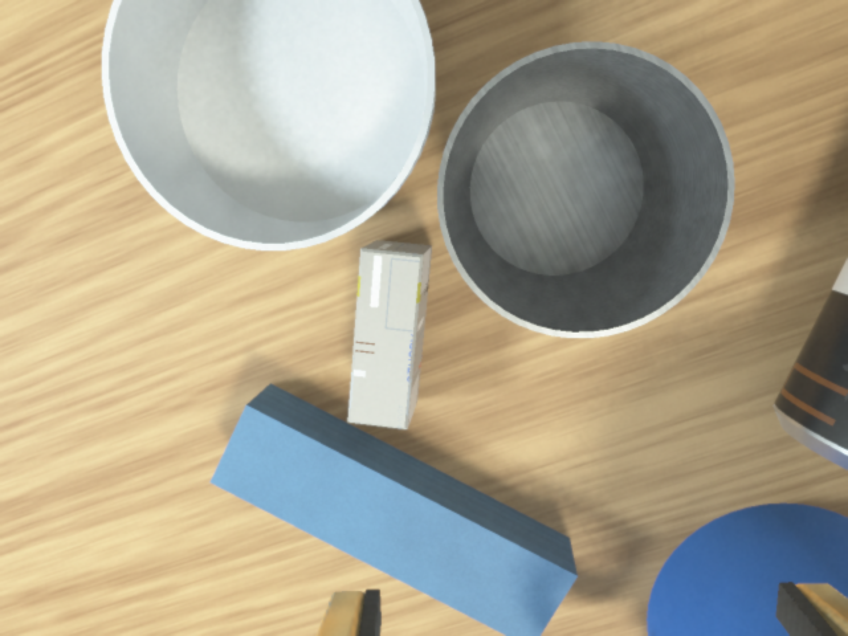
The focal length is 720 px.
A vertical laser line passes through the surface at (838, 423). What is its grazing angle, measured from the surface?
39 deg.
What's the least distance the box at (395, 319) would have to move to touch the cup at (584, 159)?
1.2 cm.
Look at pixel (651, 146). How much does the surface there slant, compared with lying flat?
86 deg.
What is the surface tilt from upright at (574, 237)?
90 deg.
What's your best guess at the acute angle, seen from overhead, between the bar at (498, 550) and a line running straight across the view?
27 deg.
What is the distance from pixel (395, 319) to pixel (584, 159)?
7.2 cm.
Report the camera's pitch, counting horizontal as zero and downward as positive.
78 deg.
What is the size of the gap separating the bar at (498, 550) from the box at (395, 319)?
1.2 cm.
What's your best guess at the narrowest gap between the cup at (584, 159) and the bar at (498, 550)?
6.9 cm.
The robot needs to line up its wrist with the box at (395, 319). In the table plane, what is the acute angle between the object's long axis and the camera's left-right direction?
85 deg.
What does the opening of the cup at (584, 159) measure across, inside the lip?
5.6 cm.
